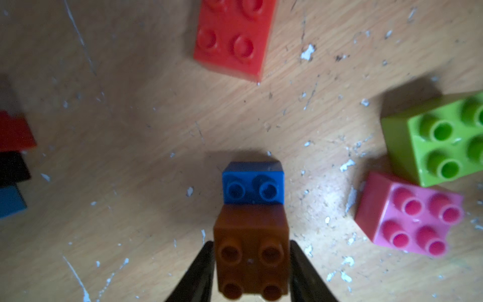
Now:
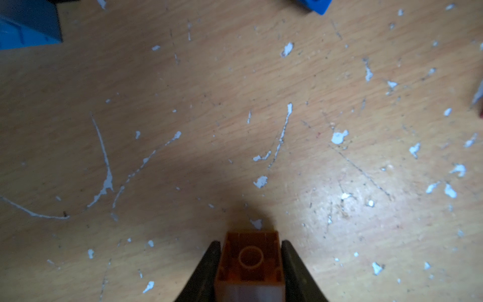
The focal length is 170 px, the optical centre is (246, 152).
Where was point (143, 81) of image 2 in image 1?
[88, 229]
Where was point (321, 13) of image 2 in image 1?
moved
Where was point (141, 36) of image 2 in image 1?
[77, 199]
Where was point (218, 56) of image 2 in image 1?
[137, 205]
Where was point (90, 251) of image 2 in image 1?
out of view
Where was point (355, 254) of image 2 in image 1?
out of view
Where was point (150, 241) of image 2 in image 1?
out of view
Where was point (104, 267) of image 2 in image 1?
out of view
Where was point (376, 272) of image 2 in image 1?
out of view
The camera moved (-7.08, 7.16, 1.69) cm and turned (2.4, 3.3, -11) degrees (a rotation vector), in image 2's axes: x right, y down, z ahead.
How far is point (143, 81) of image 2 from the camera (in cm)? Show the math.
Same point in image 1: (88, 229)
Lens distortion: small
With the camera's turn undone = (88, 229) rotated by (-2.4, -3.3, 11) degrees = (52, 207)
Disparity in y = 207 - 81 = 126 px
Pixels from centre = 207 - 152 = 55 px
Depth = (focal length * move down - pixels from centre * move ahead) / disparity = (170 * 7.16 - 55 * 1.69) / 126 = (1217.2 - 92.95) / 126 = 1124.25 / 126 = 8.9 cm
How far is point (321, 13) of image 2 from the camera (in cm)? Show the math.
Same point in image 1: it moved, so can't triangulate
Depth ≈ 8.2 cm
